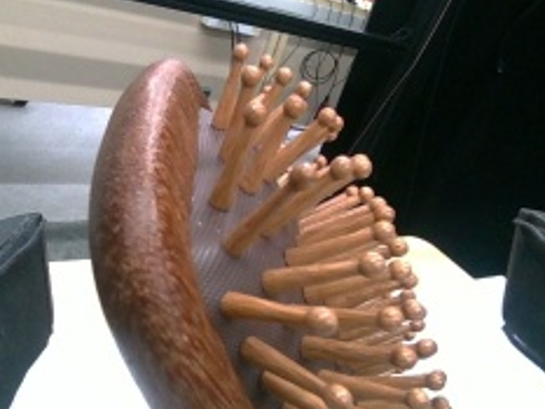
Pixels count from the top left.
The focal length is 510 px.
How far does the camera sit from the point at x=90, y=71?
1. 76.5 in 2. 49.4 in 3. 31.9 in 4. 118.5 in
2.
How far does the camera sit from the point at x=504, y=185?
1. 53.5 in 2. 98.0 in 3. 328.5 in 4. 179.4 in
1.
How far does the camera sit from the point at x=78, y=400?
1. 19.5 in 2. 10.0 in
2.
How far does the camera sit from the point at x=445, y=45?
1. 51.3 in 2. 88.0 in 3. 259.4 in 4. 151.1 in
1.
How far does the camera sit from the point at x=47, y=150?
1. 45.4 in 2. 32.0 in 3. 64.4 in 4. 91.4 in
3.
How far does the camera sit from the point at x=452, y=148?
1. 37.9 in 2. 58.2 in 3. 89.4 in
2.
